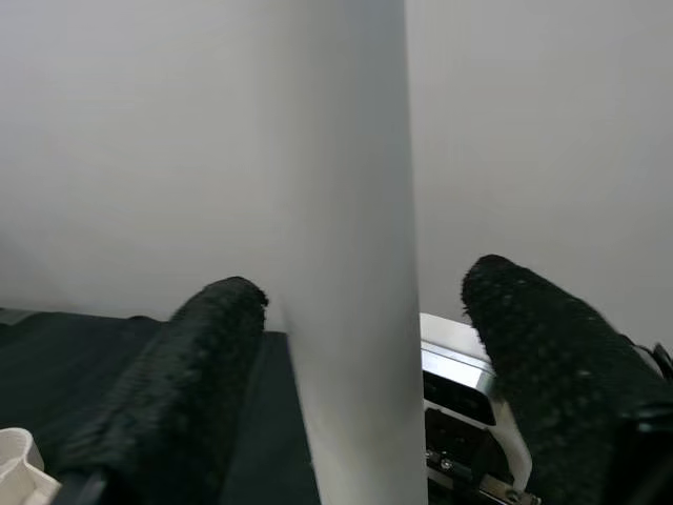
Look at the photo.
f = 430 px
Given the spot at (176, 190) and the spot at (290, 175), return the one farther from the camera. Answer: spot at (176, 190)
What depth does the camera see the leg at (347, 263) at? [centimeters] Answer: 8.2
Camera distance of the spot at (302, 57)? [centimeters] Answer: 6.8
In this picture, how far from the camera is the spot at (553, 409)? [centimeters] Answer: 6.4
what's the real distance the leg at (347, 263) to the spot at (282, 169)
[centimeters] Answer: 2.1
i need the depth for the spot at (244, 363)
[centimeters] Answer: 8.1
